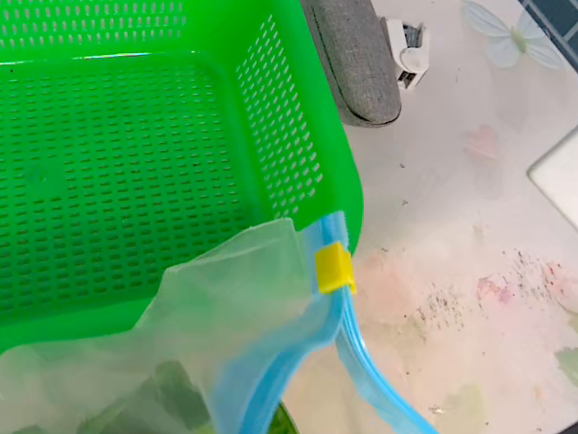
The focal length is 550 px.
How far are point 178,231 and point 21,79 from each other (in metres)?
0.17

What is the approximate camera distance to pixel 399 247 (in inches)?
17.26

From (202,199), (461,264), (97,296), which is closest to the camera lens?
(97,296)

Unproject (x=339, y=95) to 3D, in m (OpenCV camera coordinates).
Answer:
(0.039, -0.093, 0.447)

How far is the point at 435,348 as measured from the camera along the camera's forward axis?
0.42 meters

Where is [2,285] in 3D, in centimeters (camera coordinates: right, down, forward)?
(-18.5, 4.0, 34.7)

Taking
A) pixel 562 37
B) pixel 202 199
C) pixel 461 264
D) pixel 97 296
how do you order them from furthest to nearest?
pixel 562 37
pixel 461 264
pixel 202 199
pixel 97 296

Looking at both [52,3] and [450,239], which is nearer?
[52,3]

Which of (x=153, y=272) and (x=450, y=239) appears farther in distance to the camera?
(x=450, y=239)

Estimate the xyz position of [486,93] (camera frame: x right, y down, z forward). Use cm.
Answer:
(18.1, -10.9, 52.3)

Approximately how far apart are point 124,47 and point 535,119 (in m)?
0.38

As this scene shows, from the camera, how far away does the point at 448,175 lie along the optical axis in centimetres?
47.5

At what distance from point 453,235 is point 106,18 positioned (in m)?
0.32

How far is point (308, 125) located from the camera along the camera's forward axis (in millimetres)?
348

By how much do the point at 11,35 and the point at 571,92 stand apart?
51.0 centimetres

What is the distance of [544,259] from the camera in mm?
471

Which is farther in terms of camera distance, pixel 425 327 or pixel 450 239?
pixel 450 239

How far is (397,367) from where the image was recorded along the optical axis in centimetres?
40.4

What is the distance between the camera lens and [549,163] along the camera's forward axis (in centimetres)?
13.6

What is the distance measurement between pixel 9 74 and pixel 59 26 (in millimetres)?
53

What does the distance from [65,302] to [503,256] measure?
332 millimetres

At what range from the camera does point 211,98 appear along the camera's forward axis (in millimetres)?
434

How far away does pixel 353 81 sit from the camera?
43.8cm
